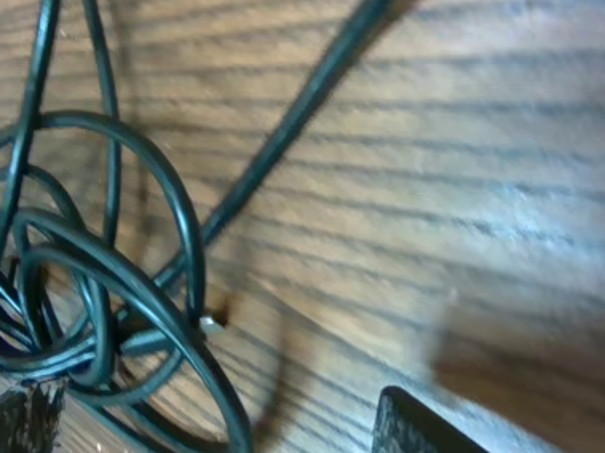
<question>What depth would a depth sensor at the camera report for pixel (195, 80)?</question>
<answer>0.132m.</answer>
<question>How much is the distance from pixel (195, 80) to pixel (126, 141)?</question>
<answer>0.025m.</answer>
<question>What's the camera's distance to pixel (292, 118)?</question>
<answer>0.118m.</answer>
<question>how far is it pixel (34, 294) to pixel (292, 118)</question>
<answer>0.100m.</answer>
